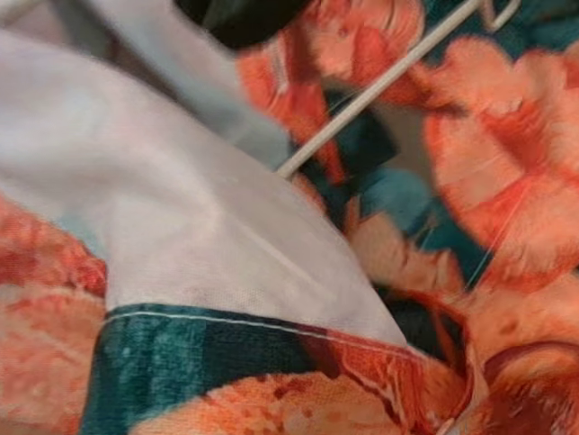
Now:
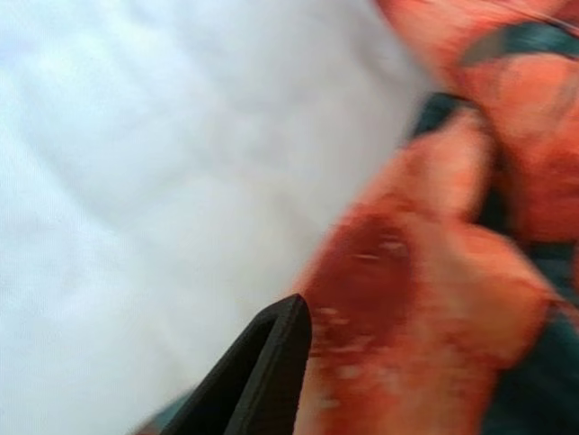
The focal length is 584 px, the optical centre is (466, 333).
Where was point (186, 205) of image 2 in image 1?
out of view
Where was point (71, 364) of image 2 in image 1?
out of view
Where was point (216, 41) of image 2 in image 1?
out of view
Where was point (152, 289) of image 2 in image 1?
out of view
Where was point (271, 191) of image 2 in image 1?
out of view
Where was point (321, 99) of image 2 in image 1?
out of view
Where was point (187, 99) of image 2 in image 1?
out of view
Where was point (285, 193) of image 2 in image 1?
out of view
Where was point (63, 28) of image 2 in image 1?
out of view
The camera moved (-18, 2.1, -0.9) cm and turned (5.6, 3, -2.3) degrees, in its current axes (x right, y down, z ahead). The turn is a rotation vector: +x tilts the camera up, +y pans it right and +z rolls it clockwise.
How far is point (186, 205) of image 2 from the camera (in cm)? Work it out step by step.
Match in image 1: out of view, so can't triangulate
Depth ≈ 19.9 cm
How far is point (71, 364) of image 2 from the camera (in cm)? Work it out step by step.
Match in image 1: out of view, so can't triangulate
Depth ≈ 18.8 cm
